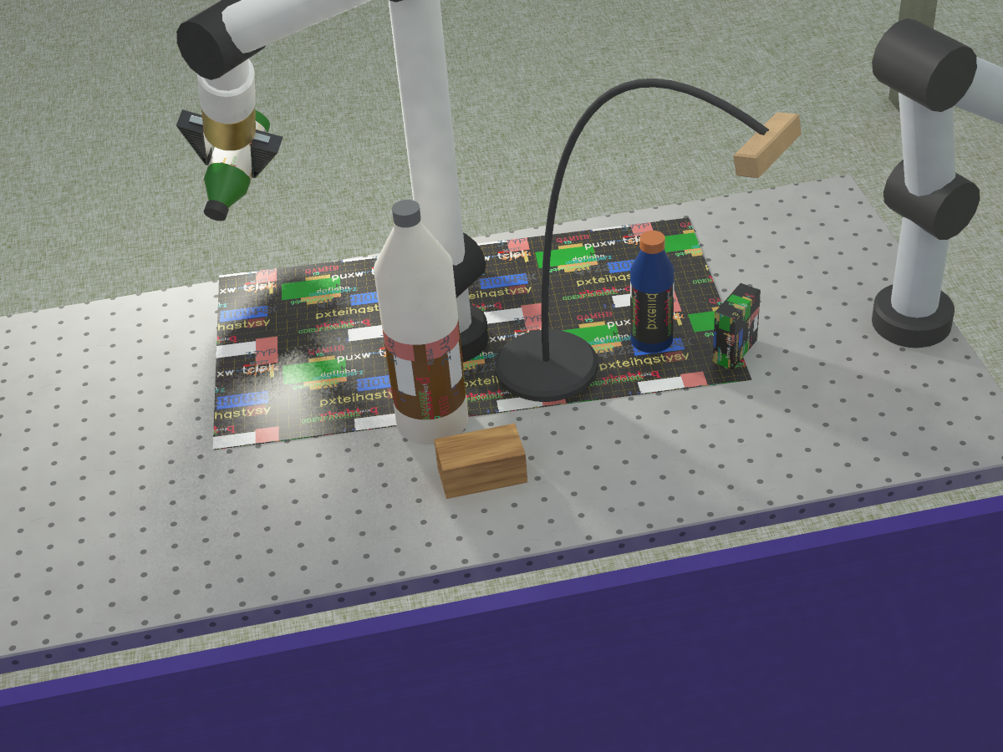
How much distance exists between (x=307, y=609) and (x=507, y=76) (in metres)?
2.340

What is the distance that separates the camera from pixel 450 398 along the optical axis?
5.638 ft

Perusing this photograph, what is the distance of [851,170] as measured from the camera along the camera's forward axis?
3286mm

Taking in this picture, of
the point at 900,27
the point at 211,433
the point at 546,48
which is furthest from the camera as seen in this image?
the point at 546,48

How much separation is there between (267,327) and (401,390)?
1.027 ft

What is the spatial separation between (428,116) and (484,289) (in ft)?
1.242

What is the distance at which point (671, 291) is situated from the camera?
5.924 ft

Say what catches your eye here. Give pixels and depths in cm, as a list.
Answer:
- bottle [652, 296]: 179.5 cm

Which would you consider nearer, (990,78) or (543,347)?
(990,78)

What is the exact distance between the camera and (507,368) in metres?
1.822

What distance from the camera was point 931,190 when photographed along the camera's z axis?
1.695m

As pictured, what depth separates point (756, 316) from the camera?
182.5 cm

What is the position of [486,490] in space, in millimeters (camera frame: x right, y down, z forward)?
(-17, 131, 1690)

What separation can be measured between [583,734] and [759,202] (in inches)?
33.79

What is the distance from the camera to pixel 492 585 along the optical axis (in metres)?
2.435

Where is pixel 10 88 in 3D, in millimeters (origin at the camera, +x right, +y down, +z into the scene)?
(-1271, -743, 3806)

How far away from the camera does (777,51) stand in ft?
12.164

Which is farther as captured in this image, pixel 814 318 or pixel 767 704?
pixel 814 318
